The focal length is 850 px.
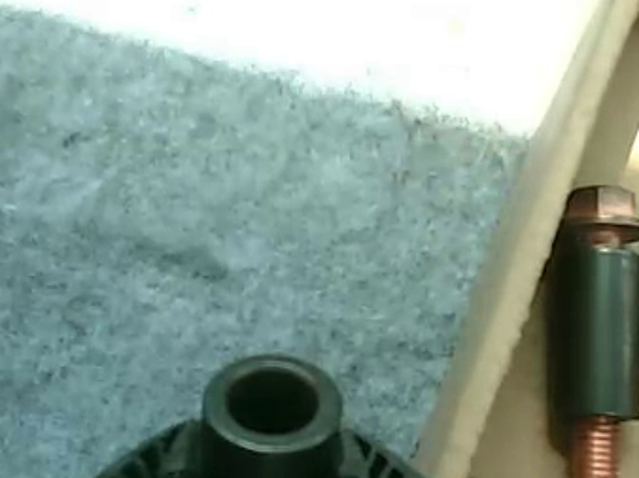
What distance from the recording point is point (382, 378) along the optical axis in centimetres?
18.7

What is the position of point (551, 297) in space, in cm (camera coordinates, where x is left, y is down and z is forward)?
(-5.2, 1.3, 19.0)

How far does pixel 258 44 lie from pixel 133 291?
0.067 m

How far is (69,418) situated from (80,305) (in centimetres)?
2.5

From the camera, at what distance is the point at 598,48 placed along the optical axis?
0.494ft

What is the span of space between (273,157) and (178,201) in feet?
0.080

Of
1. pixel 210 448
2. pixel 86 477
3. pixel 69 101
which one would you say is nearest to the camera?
pixel 210 448

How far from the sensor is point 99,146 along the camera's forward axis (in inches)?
7.93

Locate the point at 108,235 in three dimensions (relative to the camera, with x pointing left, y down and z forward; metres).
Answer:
(0.048, -0.001, 0.196)

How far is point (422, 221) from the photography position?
7.75 inches

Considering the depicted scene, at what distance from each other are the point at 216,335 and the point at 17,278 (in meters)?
0.047

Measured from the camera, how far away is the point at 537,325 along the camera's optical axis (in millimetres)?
189

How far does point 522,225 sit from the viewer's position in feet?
0.498

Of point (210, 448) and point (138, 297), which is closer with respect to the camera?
point (210, 448)

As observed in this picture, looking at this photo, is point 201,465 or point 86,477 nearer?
point 201,465

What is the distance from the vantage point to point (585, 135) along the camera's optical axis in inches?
5.77

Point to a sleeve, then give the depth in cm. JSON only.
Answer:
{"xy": [271, 471], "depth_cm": 11.1}

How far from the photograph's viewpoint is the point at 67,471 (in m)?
0.182
